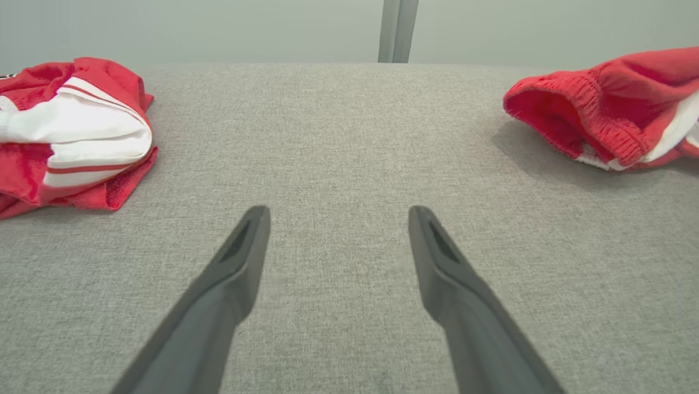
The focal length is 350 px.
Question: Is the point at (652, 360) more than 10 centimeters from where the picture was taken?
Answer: yep

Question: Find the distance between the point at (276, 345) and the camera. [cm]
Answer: around 16 centimeters

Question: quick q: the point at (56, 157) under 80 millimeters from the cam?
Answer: nope

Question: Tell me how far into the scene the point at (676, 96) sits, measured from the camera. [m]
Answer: around 0.22 meters

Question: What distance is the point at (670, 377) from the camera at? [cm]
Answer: around 16 centimeters

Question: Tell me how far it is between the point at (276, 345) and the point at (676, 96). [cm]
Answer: around 28 centimeters

